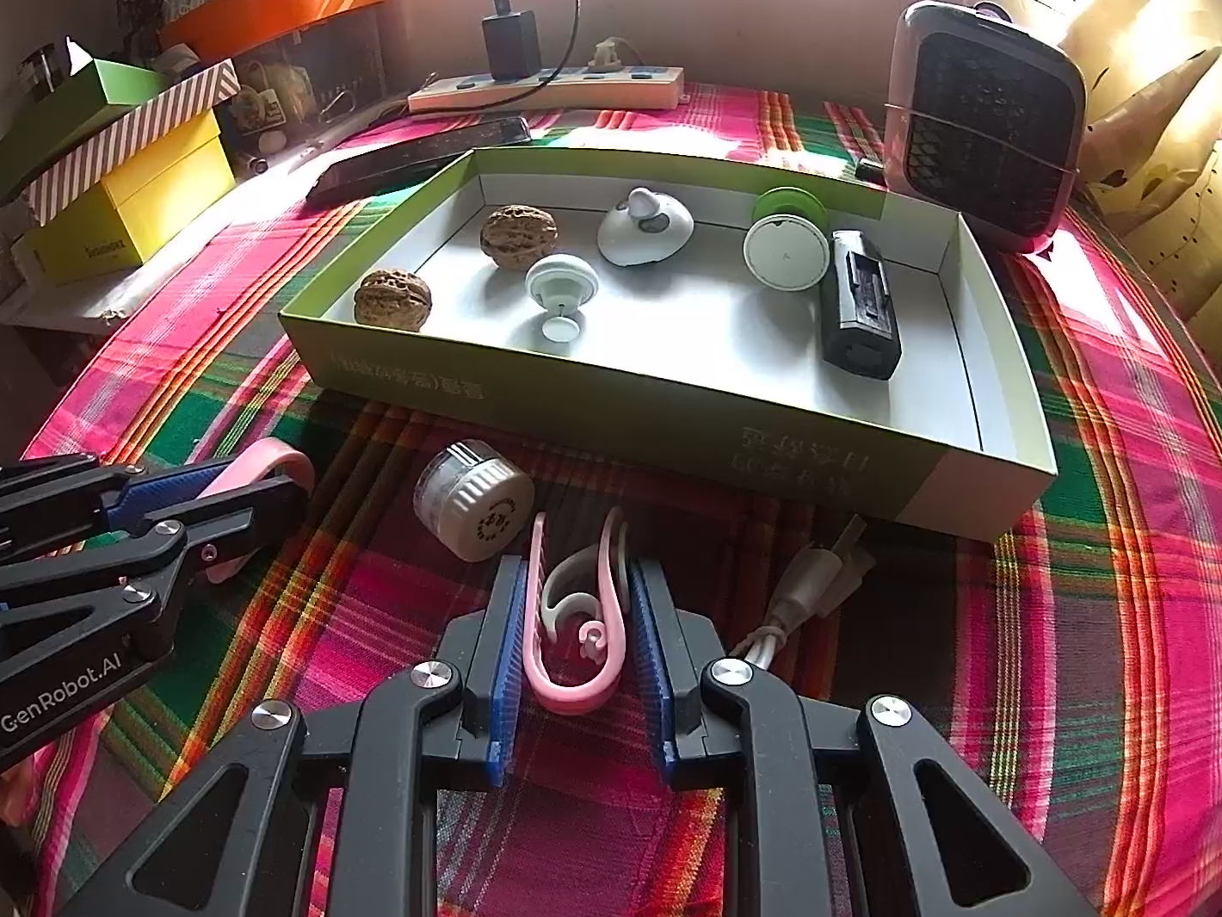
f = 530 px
Q1. Would it be a mistake to say the white round cap at (784, 249) is farther from the camera than the pink clip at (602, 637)?
A1. no

Q2. Scrolling through this picture from its upper end, which of the white round cap at (784, 249) or the pink clip do you come across first?
A2. the white round cap

